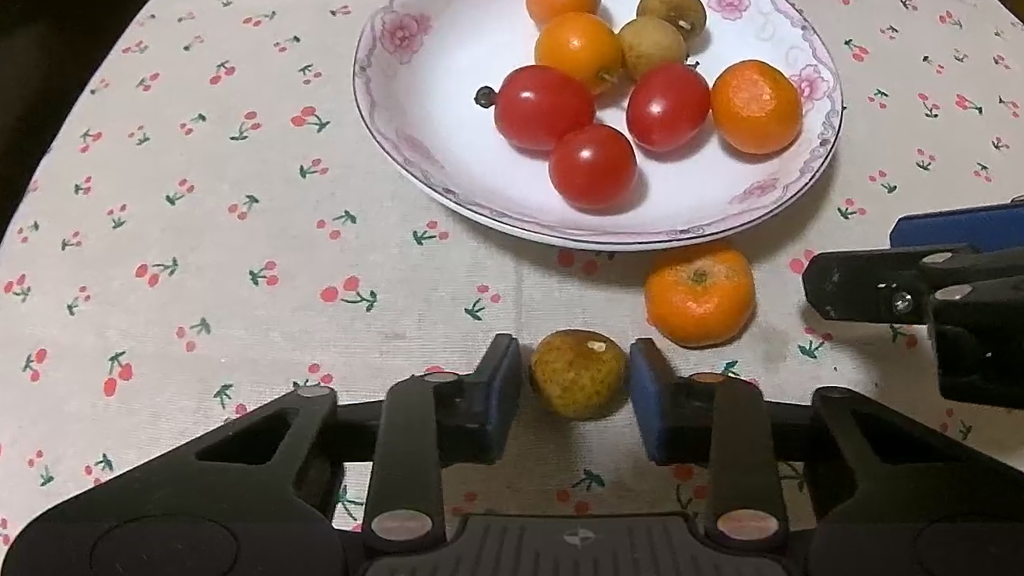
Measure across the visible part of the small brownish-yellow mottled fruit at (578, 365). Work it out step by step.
Actual size ≈ 2.5 cm
Endpoints: (576, 420), (581, 329)
Size in pixels = √((581 - 576)² + (420 - 329)²) = 91 px
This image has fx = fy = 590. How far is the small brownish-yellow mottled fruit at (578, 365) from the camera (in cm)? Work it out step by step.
Distance = focal length · actual size / size in pixels = 590 · 2.5 / 91 = 16.2 cm
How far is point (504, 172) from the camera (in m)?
0.204
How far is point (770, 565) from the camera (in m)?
0.053
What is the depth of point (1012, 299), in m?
0.074
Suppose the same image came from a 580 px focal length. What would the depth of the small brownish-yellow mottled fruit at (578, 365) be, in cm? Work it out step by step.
Distance = focal length · actual size / size in pixels = 580 · 2.5 / 91 = 15.9 cm
